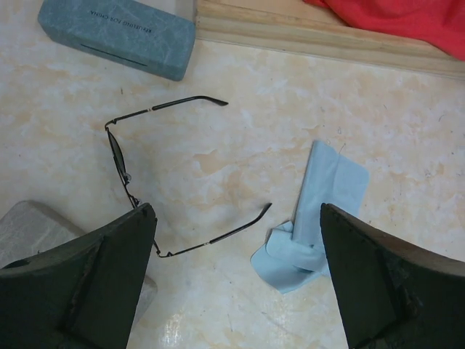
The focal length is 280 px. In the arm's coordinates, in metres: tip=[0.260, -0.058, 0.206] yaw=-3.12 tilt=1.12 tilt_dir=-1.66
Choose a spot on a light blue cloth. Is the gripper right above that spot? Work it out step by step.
Light blue cloth: at (291, 259)
Going straight down, the gripper lands at: (204, 228)
Error right in the image ~ 0.106 m
Error up in the image ~ -0.036 m
Image right, in the arm's axes = (cos(yaw), sin(yaw)) = (cos(-3.12), sin(-3.12)) = (-1.000, -0.022)
Image up, in the arm's axes = (-sin(yaw), cos(yaw)) = (0.022, -1.000)
Move = error right * image right + error up * image up = 0.106 * (-1.000, -0.022) + (-0.036) * (0.022, -1.000) = (-0.107, 0.034) m
Target = tip + move = (0.260, -0.058) + (-0.107, 0.034) = (0.153, -0.024) m
Distance to move = sqrt((-0.107)**2 + 0.034**2) = 0.112 m
Lined up (within 0.02 m)? 0.112 >= 0.02, so no
